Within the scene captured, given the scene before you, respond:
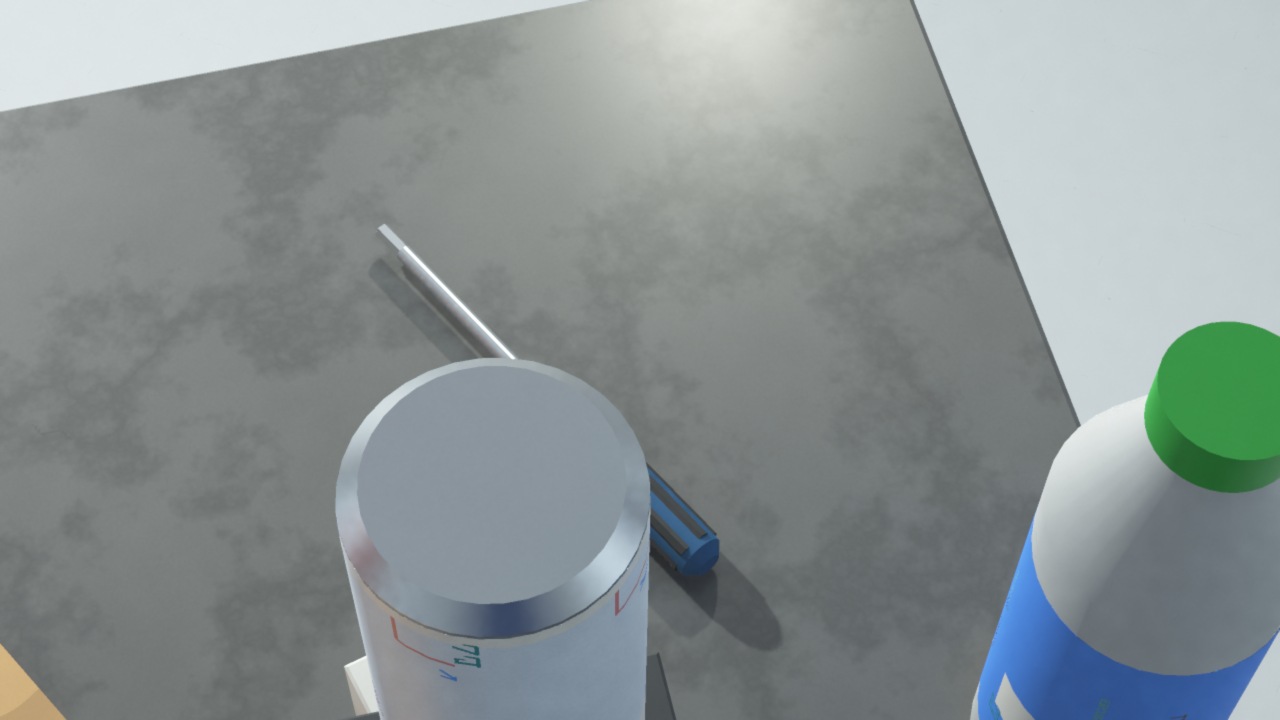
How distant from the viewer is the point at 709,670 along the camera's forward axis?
59.7 centimetres

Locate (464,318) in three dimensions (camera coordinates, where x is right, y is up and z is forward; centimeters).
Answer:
(-4.7, 1.1, 63.9)

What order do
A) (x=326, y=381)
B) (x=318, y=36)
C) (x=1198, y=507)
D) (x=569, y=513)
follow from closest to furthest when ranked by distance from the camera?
(x=569, y=513) → (x=1198, y=507) → (x=326, y=381) → (x=318, y=36)

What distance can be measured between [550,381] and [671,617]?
209 mm

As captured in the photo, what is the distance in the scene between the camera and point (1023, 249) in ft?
5.527

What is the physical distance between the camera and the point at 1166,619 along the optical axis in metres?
0.470

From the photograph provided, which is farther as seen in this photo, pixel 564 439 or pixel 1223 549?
pixel 1223 549

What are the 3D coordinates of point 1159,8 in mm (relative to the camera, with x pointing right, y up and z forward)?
(394, 267, 1798)

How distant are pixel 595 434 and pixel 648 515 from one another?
16 mm

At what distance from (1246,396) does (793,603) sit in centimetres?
18.9

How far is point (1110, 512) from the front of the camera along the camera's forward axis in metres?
0.468

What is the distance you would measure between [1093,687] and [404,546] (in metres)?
0.181

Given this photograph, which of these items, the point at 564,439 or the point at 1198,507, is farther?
the point at 1198,507

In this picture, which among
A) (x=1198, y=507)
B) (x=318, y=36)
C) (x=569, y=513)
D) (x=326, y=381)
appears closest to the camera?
(x=569, y=513)

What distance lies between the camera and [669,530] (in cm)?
60.2

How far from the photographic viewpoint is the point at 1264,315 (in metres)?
1.658

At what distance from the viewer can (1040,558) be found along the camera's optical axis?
1.619ft

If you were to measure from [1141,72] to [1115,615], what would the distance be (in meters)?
1.348

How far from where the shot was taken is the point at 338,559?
2.007ft

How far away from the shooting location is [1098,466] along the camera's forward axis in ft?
1.549

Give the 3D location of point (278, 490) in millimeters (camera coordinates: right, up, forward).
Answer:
(-95, -34, 622)

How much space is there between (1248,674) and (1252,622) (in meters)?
0.035

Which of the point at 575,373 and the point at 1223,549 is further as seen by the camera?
the point at 575,373
